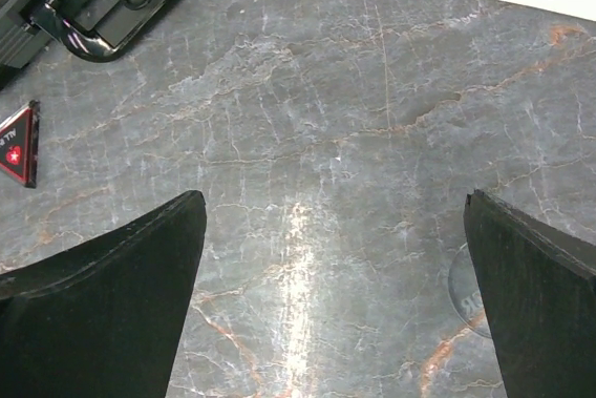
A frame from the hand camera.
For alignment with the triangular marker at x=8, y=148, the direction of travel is left.
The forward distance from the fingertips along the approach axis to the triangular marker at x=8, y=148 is 14 centimeters.
